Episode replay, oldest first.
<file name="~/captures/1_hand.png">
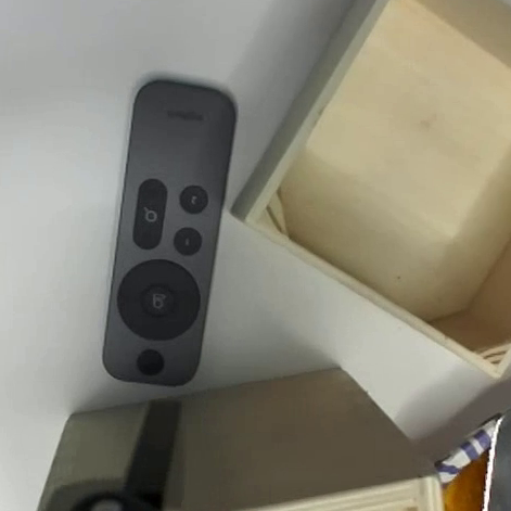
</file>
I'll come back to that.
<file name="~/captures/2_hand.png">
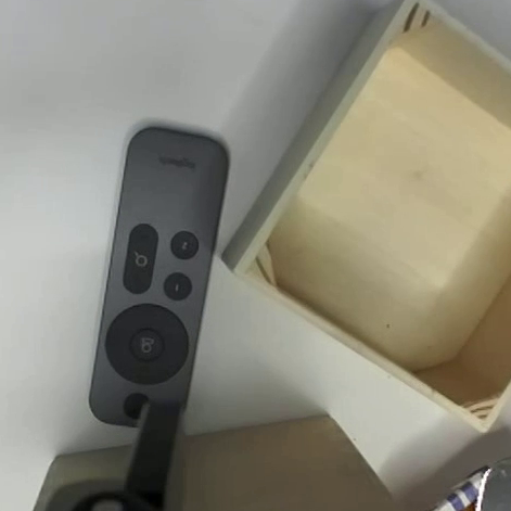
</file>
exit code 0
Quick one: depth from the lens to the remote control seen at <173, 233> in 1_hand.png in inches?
about 14.6 inches
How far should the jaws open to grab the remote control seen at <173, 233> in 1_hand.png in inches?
about 1.9 inches
